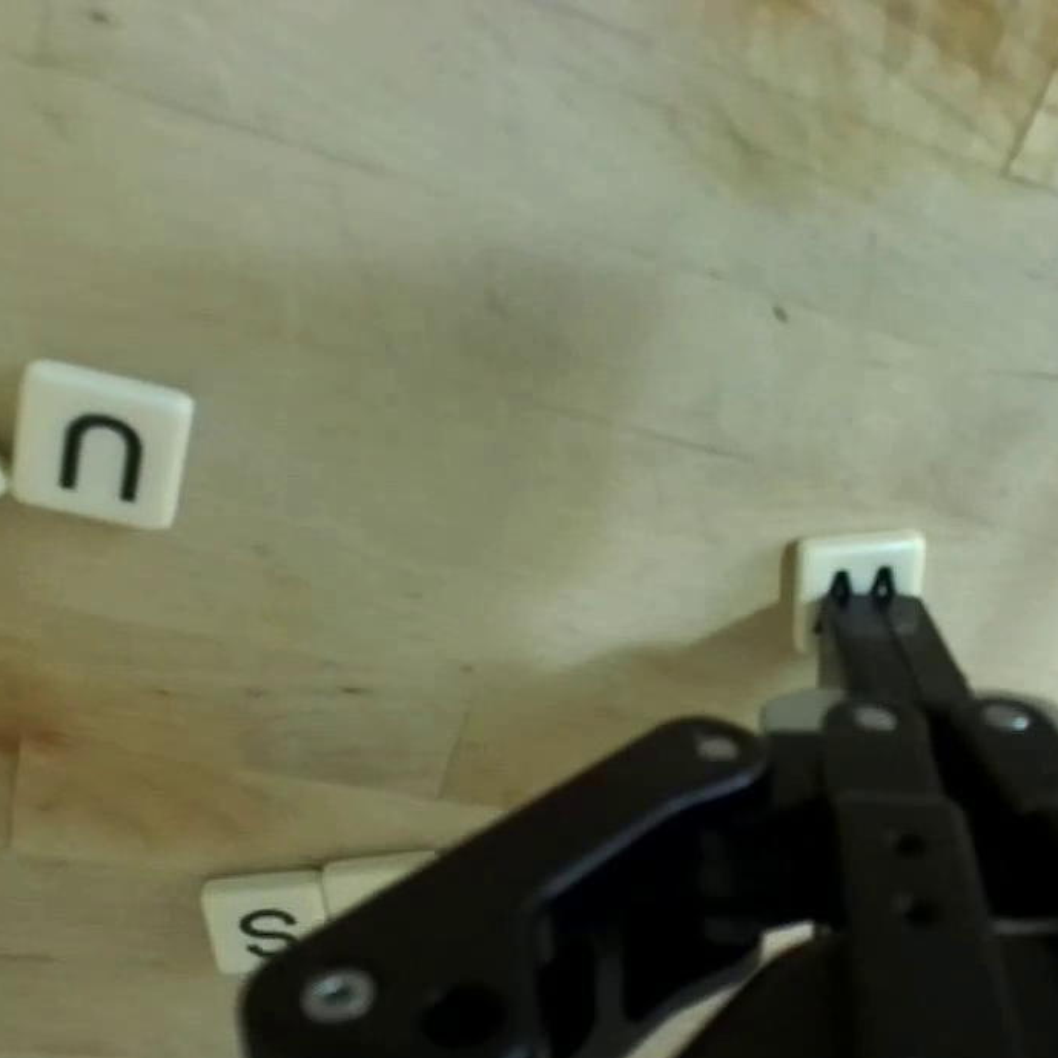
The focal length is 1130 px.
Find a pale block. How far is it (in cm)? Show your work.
Location: (106, 424)
Opposite edges: (84, 515), (114, 375)
Size in the image = √((114 - 84)² + (515 - 375)²) = 143 px
Physical size ≈ 1.8 cm
Distance from the camera = focal length × physical size / size in the image = 1130 × 1.8 / 143 = 14.2 cm
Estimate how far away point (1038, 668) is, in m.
0.186
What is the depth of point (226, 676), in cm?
16.2
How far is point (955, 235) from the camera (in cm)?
14.5
